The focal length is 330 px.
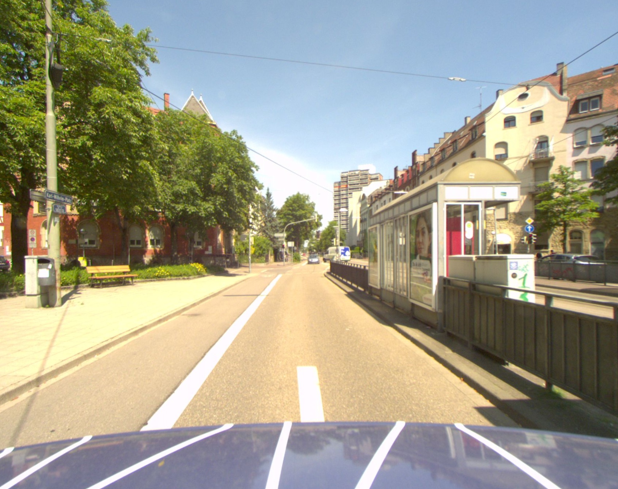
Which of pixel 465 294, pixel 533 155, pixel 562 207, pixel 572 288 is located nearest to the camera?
pixel 465 294

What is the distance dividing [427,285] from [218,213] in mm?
16994

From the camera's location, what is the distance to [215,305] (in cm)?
1081

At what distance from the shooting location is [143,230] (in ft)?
114

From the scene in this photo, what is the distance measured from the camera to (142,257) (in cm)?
3429

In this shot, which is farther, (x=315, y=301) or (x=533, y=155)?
(x=533, y=155)

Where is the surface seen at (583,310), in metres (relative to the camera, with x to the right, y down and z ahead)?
(7.49, 1.82, 9.61)

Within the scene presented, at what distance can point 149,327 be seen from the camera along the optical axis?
7137mm

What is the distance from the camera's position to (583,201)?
3359 centimetres

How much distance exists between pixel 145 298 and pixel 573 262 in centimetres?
1763

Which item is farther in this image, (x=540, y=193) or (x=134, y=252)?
(x=540, y=193)

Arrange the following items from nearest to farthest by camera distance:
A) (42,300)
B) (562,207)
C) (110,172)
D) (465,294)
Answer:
(465,294)
(42,300)
(110,172)
(562,207)

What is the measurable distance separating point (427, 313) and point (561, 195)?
131ft

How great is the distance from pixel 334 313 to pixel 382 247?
2305 millimetres

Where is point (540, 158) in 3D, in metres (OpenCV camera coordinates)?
(24.38, -9.03, 37.36)

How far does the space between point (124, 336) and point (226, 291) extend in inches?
327

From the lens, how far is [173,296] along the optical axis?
11.9 meters

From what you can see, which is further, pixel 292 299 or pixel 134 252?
pixel 134 252

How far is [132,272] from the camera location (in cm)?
1596

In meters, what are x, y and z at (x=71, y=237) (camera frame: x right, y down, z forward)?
(-22.04, -0.62, 29.47)

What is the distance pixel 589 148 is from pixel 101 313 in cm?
4483

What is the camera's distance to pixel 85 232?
27916 mm

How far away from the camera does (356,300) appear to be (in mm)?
10970
